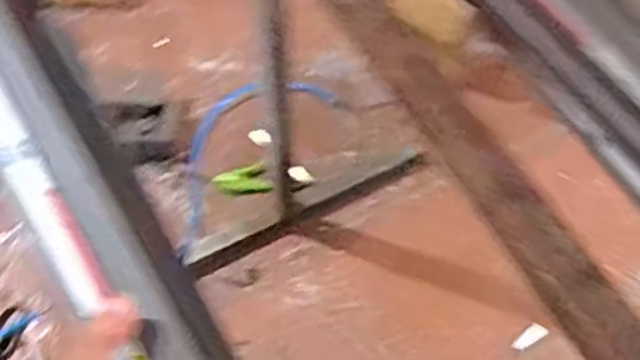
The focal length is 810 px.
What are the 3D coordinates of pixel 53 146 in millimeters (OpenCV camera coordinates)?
(-181, -22, 539)

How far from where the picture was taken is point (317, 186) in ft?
5.499

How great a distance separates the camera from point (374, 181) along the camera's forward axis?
66.38 inches

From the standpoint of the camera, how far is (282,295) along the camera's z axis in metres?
1.578

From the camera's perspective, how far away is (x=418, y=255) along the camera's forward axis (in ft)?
5.355

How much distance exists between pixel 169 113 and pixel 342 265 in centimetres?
49.6

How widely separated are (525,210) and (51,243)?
0.403m

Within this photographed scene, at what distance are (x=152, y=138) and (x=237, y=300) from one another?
0.408 metres

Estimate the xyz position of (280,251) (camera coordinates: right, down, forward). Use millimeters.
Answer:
(-82, 145, 1618)

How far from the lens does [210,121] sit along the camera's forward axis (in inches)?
69.29

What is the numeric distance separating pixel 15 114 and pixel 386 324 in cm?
112.2

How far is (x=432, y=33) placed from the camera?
4.998ft

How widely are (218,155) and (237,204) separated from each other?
0.126 m

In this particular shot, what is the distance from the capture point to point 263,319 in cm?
155.2

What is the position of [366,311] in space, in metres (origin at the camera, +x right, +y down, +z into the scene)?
(0.089, 0.260, 1.583)

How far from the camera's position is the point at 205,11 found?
1.895 meters

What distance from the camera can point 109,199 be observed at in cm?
54.3

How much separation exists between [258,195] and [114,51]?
0.513 meters
